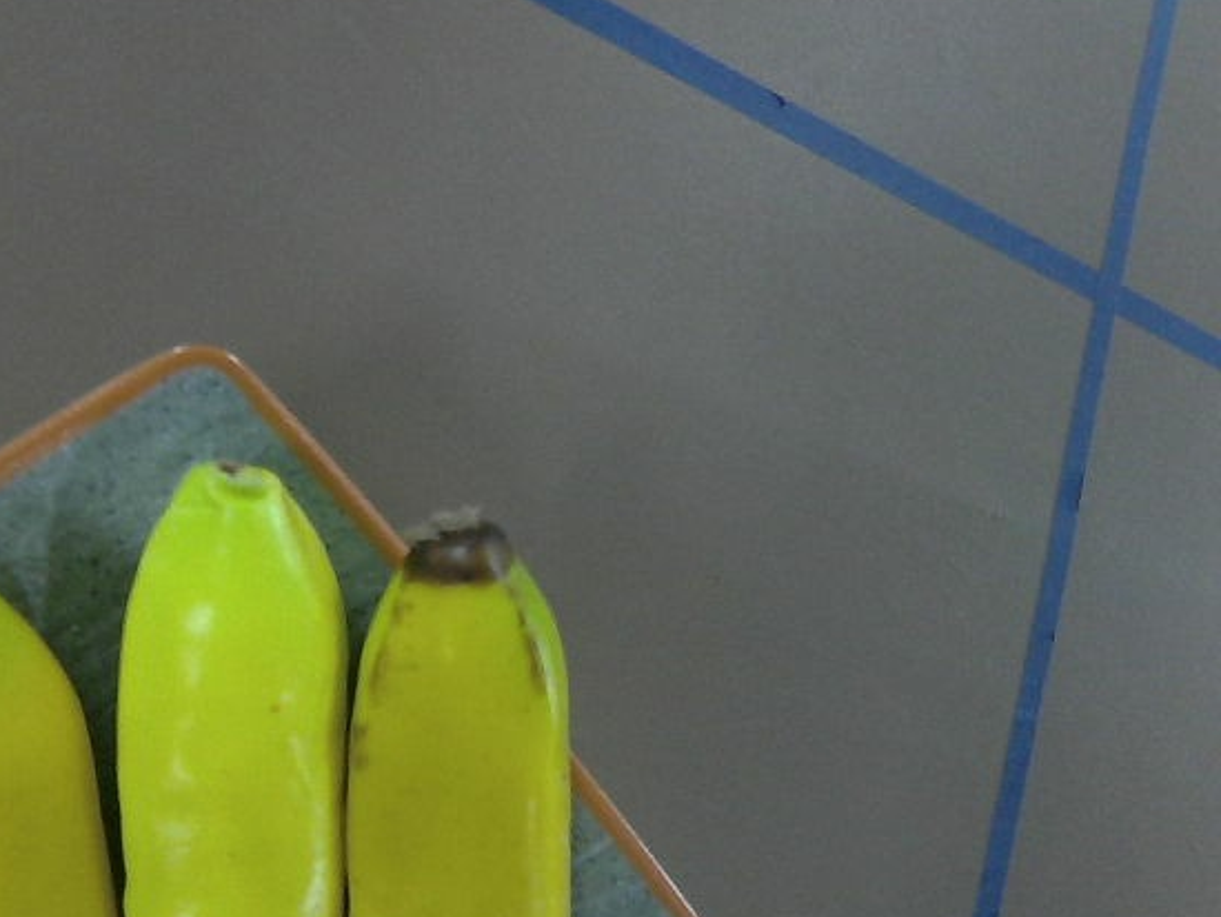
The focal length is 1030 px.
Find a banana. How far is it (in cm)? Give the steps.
Location: (458, 738)
Edge pixels: (349, 786), (569, 786)
Apparent span = 569 - 349 = 220 px
Actual span ≈ 3.4 cm
Distance = focal length × actual span / apparent span = 1030 × 3.4 / 220 = 15.9 cm
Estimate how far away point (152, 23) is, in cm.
22.0
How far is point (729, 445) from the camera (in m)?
0.28
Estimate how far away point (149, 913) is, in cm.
14.7
